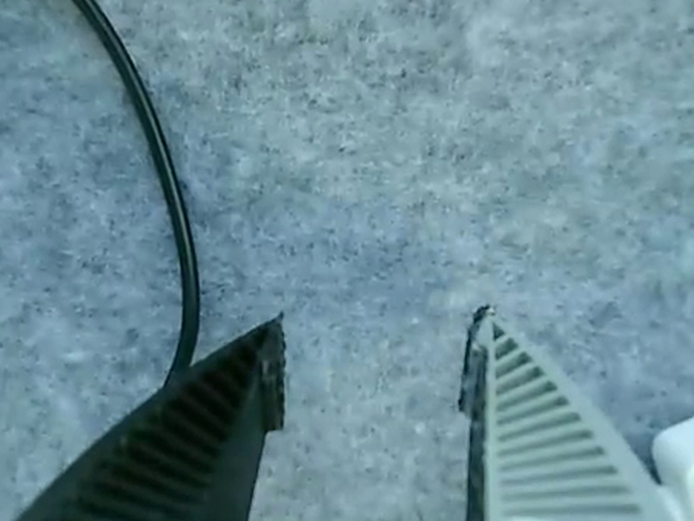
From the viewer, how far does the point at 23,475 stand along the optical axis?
14.5 cm

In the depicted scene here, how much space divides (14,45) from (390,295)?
93 millimetres

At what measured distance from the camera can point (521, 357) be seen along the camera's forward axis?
11.2 centimetres

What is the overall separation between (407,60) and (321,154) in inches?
0.98

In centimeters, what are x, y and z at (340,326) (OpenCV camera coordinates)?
(-0.1, 1.3, 14.0)

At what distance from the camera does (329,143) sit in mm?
138

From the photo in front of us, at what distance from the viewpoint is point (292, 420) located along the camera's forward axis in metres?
0.141

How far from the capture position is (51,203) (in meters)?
0.142

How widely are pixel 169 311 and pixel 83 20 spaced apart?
0.062m

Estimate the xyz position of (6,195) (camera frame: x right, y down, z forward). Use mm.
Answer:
(-71, -13, 142)

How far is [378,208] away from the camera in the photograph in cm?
13.8

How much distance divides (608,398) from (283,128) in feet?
0.271

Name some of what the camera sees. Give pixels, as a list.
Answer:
- thin black cord (152, 139)

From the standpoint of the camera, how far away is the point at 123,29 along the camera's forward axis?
139 millimetres

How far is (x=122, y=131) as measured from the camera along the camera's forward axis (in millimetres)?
140
